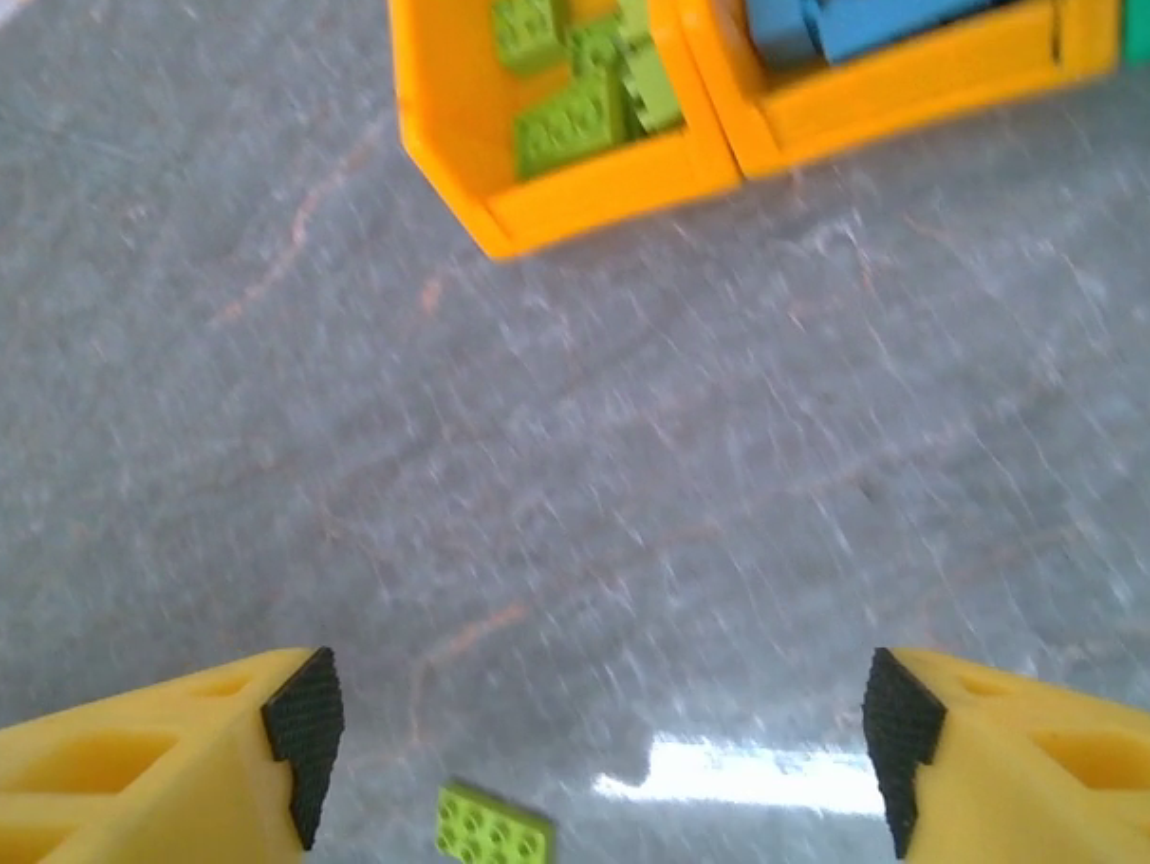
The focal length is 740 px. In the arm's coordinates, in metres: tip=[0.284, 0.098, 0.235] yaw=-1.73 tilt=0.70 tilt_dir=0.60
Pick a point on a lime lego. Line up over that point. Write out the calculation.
Lime lego: pixel (492, 830)
Where the gripper would land: (887, 507)
Offset right in the image ≈ -0.182 m
Offset up in the image ≈ -0.165 m
Image right, in the arm's axes = (cos(yaw), sin(yaw)) = (cos(-1.73), sin(-1.73)) = (-0.159, -0.987)
Image up, in the arm's axes = (-sin(yaw), cos(yaw)) = (0.987, -0.159)
Move = offset right × image right + offset up × image up = -0.182 × (-0.159, -0.987) + (-0.165) × (0.987, -0.159) = (-0.134, 0.206) m
Goal = tip + move = (0.284, 0.098) + (-0.134, 0.206) = (0.150, 0.304) m
Length of the move = √((-0.134)² + 0.206²) = 0.246 m
Already lined up (within 0.02 m)? 0.246 ≥ 0.02, so no
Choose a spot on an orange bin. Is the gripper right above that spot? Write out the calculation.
Orange bin: pixel (553, 190)
Where the gripper would land: (887, 507)
Offset right in the image ≈ -0.120 m
Offset up in the image ≈ 0.129 m
Image right, in the arm's axes = (cos(yaw), sin(yaw)) = (cos(-1.73), sin(-1.73)) = (-0.159, -0.987)
Image up, in the arm's axes = (-sin(yaw), cos(yaw)) = (0.987, -0.159)
Move = offset right × image right + offset up × image up = -0.120 × (-0.159, -0.987) + 0.129 × (0.987, -0.159) = (0.146, 0.098) m
Goal = tip + move = (0.284, 0.098) + (0.146, 0.098) = (0.430, 0.196) m
Length of the move = √(0.146² + 0.098²) = 0.176 m
Lined up (within 0.02 m)? 0.176 ≥ 0.02, so no
